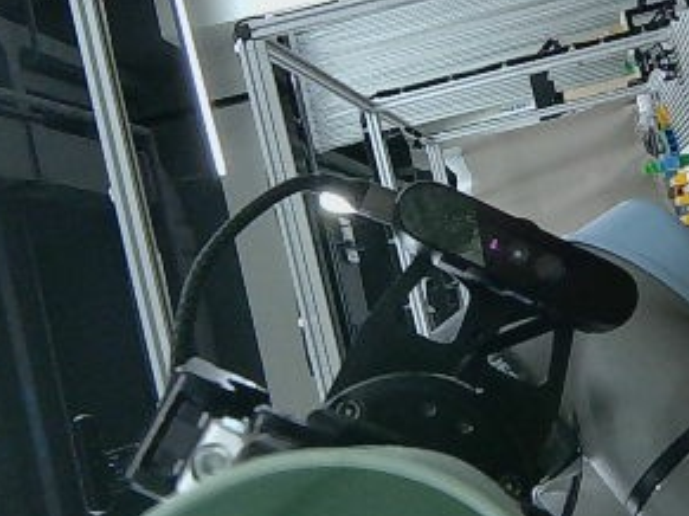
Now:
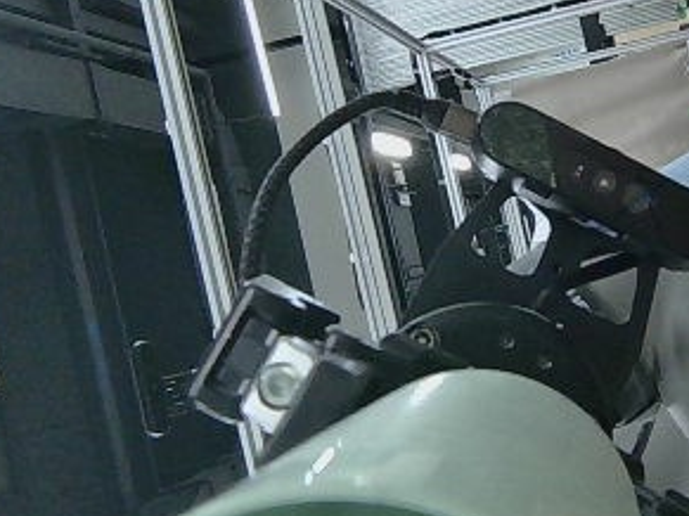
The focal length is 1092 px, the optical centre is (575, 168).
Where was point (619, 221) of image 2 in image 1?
moved
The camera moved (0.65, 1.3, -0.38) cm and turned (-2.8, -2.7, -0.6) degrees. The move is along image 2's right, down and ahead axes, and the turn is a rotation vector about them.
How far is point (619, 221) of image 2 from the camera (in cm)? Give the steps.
In image 1: it moved, so can't triangulate
Estimated depth: about 32.5 cm
